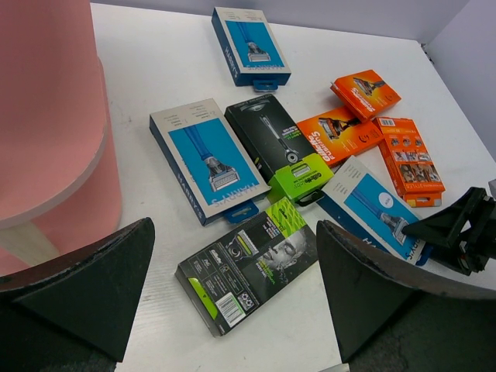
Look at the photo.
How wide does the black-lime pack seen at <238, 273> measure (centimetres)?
around 9.4 cm
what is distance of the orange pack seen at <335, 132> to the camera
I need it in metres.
around 0.577 m
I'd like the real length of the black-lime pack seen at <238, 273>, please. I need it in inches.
around 7.2 in
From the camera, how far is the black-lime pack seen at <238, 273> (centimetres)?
around 37.2 cm
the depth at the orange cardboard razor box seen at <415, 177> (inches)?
around 23.0 in
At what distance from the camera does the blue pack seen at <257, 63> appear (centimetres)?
around 58.8 cm
